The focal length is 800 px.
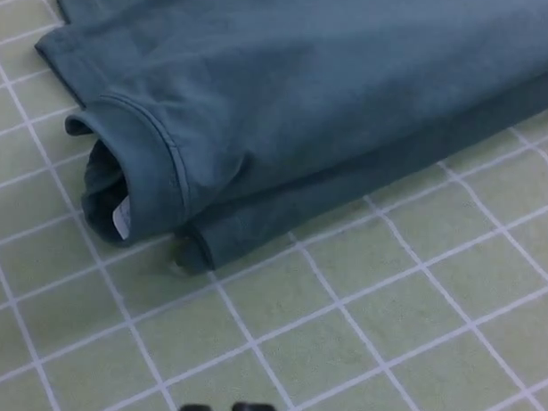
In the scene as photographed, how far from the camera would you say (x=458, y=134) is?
1.452ft

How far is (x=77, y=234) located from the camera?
1.368 feet

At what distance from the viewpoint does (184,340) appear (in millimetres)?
377

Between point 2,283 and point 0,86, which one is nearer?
point 2,283

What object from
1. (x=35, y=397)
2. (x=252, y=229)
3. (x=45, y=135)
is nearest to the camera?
(x=35, y=397)

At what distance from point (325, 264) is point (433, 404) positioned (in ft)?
0.287

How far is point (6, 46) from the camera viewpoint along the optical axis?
51.1 centimetres

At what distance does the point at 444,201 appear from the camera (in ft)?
1.418

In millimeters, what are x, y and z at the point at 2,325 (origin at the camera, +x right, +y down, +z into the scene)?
(-132, 58, 381)

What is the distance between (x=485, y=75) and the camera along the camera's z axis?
427 mm

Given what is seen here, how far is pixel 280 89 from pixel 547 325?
0.557ft

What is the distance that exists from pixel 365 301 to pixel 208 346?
79 mm

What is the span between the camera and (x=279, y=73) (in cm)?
41.3

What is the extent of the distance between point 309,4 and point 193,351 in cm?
22.2

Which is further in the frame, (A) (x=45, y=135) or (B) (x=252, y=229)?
(A) (x=45, y=135)

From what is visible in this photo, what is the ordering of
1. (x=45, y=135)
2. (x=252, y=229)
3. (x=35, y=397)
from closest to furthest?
(x=35, y=397), (x=252, y=229), (x=45, y=135)

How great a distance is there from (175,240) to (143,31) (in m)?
0.163

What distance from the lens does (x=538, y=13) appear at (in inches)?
17.75

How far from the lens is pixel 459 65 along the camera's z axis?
16.77 inches

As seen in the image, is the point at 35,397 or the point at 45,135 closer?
the point at 35,397

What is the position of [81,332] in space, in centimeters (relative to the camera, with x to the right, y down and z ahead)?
(-9.3, 6.1, 37.9)

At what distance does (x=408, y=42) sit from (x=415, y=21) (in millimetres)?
21

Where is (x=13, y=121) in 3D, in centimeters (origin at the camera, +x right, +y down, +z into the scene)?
(-15.3, -5.0, 46.9)
